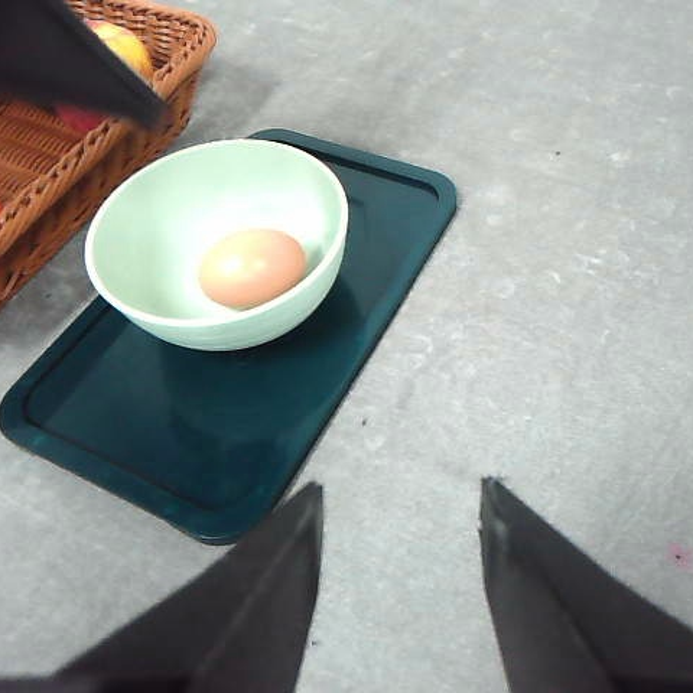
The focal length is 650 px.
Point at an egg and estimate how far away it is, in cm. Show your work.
Pixel: (253, 266)
Opposite edges: (202, 290), (298, 243)
Size in the image = √((298 − 202)² + (290 − 243)²) = 107 px
Actual size ≈ 5.8 cm
Depth = focal length × actual size / size in the image = 650 × 5.8 / 107 = 35.2 cm
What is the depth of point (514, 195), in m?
0.429
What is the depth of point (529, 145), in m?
0.457
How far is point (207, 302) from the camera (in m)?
0.373
